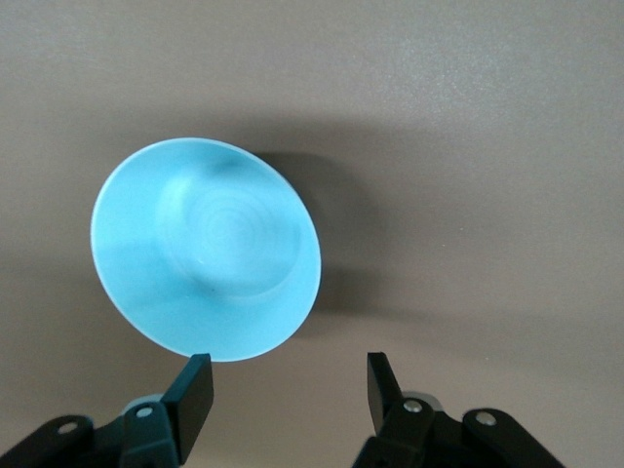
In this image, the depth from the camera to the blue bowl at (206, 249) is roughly 246 millimeters.
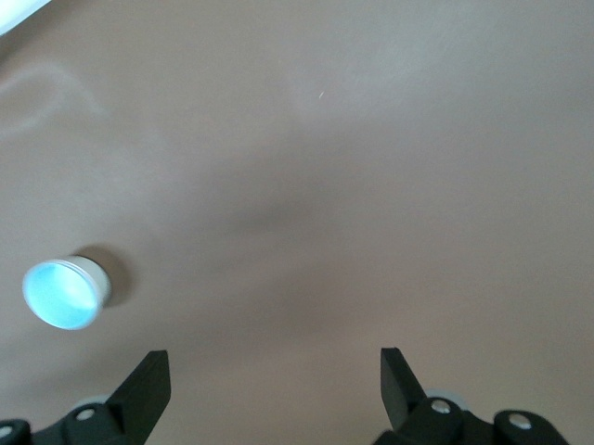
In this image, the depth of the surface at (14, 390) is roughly 776 millimeters.
